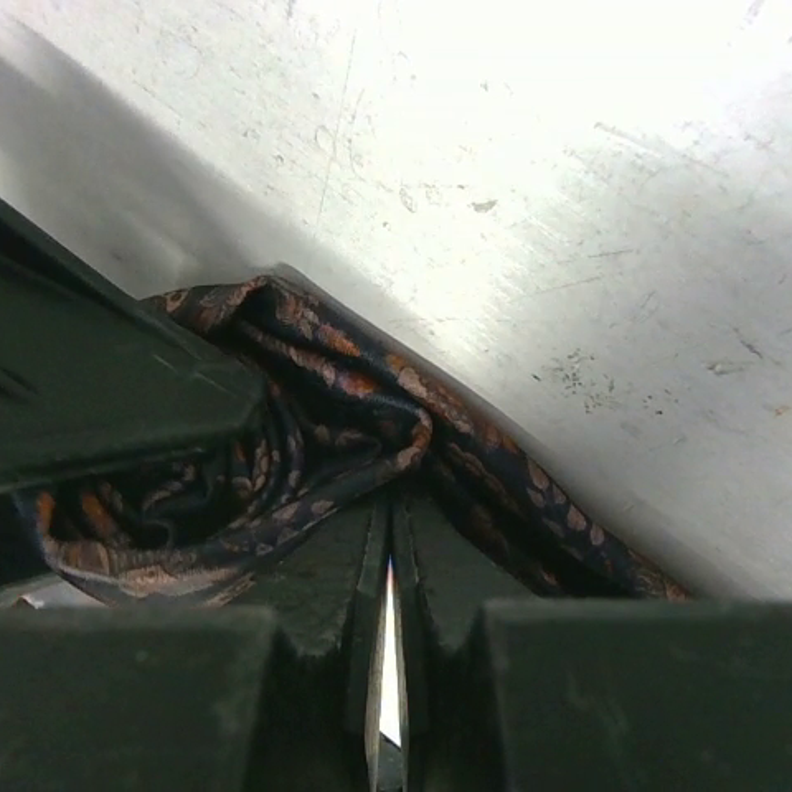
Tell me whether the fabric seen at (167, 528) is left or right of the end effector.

left

